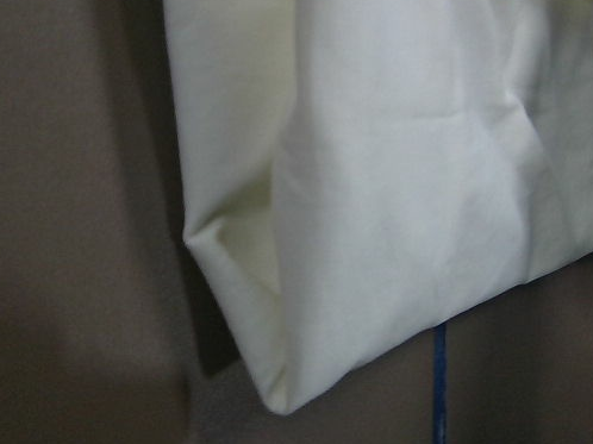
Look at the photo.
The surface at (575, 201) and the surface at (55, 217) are 0.294 meters apart.
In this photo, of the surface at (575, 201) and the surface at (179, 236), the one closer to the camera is the surface at (179, 236).
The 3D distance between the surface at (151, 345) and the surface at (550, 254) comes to 0.243 meters.
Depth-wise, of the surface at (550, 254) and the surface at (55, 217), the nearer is the surface at (55, 217).
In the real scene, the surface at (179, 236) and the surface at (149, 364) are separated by 0.038 meters, point to point.
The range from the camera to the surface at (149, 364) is 0.161 meters.
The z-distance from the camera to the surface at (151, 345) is 0.161 meters.
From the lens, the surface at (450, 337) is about 0.263 meters away.
